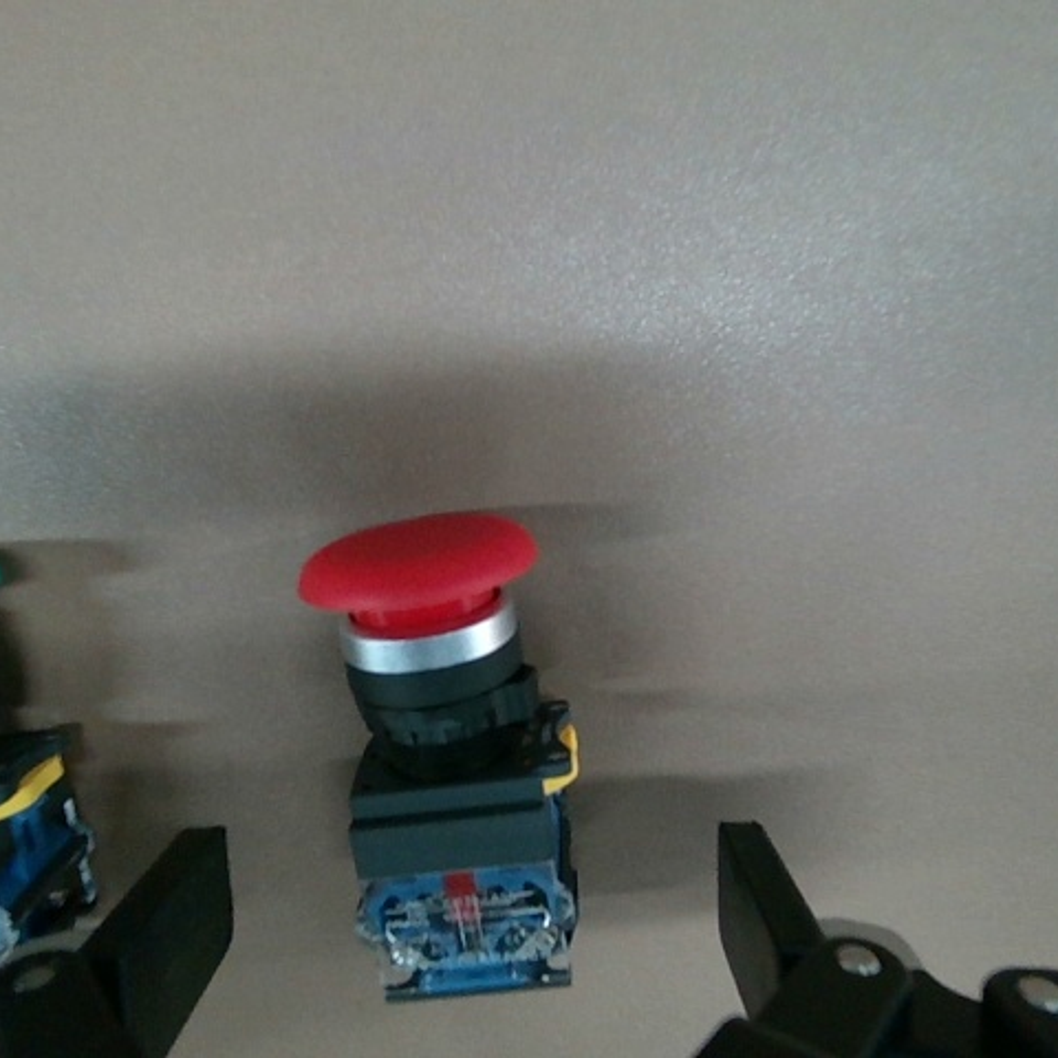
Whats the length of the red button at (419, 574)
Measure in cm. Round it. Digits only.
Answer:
4
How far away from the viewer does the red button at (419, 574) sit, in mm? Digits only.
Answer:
139
